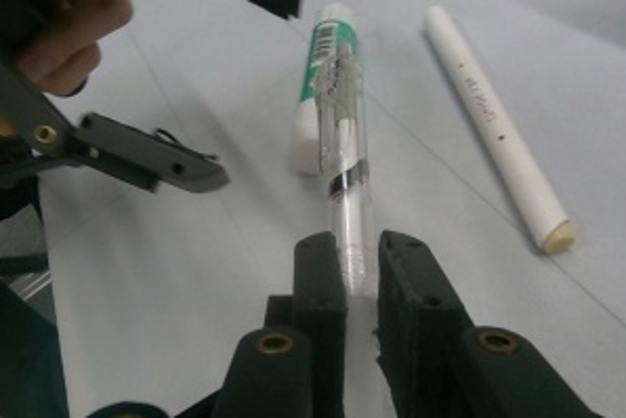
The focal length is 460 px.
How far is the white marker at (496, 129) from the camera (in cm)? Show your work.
Physical size ≈ 1.2 cm
Endpoints: (481, 137), (510, 122)
Size in the image = √((510 - 481)² + (137 - 122)²) = 33 px
Distance from the camera = focal length × physical size / size in the image = 460 × 1.2 / 33 = 16.7 cm
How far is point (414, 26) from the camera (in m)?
0.244
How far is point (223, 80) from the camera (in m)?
0.286
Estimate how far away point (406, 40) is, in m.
0.240
